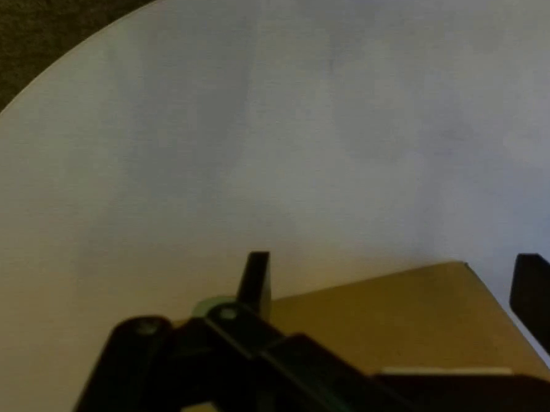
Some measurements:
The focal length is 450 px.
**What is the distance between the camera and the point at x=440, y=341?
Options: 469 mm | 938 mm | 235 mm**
469 mm

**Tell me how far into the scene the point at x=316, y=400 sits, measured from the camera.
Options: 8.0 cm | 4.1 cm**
8.0 cm

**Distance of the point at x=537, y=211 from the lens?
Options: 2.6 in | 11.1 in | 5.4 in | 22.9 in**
22.9 in

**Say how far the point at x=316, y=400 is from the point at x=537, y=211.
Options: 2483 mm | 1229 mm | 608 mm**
608 mm

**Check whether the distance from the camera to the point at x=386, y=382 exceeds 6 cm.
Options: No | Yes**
Yes

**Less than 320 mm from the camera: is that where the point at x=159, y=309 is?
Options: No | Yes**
No

